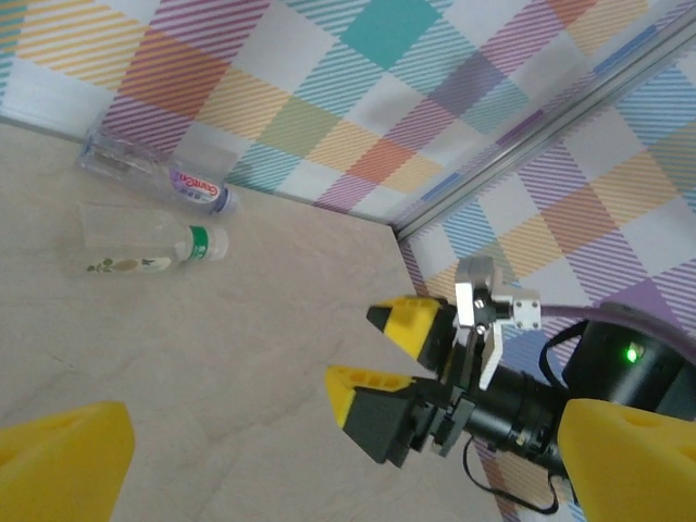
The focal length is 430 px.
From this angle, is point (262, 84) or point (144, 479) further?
point (262, 84)

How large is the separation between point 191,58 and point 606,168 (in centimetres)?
63.0

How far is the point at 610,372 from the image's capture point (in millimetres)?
261

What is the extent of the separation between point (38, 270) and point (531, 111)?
2.355ft

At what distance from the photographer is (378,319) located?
0.384m

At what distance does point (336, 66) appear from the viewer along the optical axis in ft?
1.672

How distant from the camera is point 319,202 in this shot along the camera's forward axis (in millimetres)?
754

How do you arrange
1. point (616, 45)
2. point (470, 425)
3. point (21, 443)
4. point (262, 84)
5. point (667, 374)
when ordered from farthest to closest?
point (616, 45), point (262, 84), point (470, 425), point (667, 374), point (21, 443)

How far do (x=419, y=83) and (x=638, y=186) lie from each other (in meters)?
0.378

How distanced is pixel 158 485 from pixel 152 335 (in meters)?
0.139

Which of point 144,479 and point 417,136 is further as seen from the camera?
point 417,136

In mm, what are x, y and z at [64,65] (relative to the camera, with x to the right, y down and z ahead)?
(-270, -192, 411)

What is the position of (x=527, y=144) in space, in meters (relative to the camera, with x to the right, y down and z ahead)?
(0.326, -0.207, 0.744)

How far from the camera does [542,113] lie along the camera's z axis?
2.348ft

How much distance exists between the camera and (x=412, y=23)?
0.487 meters

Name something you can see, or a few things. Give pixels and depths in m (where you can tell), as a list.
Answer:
- metal corner post (535, 143): 0.736 m
- red-and-purple label (197, 189): 0.503 m
- green band (199, 243)

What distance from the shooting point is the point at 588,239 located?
2.251 ft

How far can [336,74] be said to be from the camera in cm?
52.0
